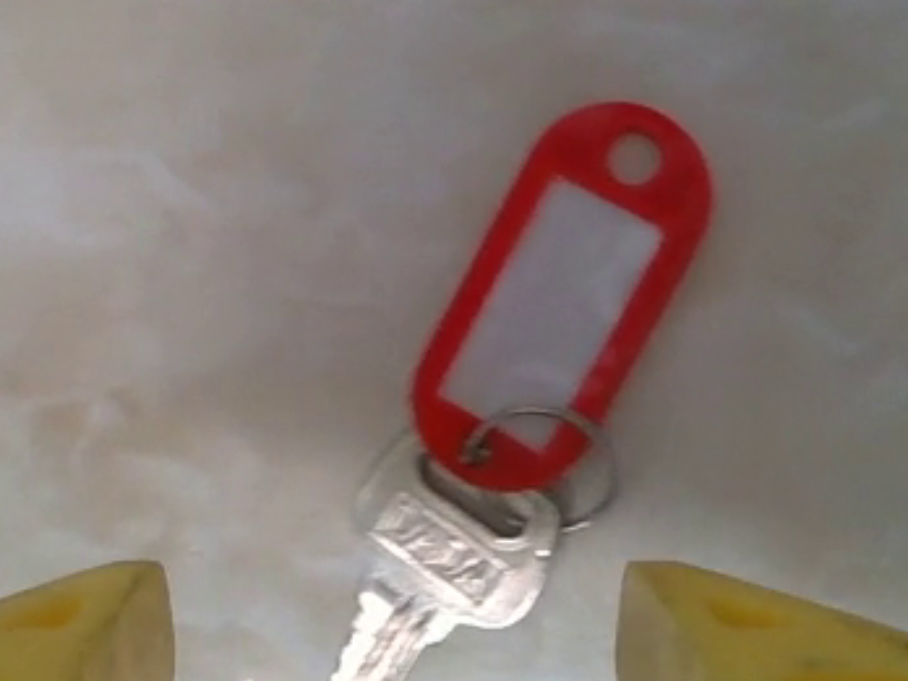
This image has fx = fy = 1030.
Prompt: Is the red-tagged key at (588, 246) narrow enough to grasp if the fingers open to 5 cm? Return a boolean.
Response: true

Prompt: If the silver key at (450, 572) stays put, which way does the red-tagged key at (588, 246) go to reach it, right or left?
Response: left

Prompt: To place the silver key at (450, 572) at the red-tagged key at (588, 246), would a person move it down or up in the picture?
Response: up

